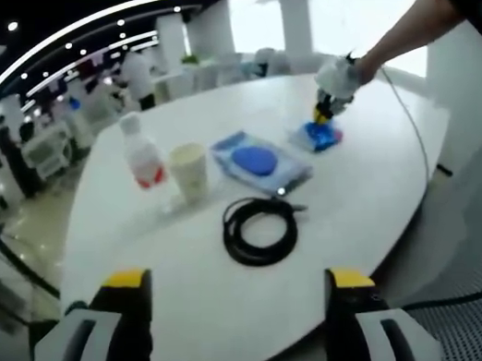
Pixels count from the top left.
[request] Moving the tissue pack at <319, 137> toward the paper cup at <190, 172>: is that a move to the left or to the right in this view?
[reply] left
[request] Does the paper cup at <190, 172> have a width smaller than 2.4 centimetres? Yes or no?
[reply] no
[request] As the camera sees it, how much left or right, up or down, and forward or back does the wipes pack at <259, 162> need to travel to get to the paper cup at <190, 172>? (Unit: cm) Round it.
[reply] left: 12, down: 3, back: 9
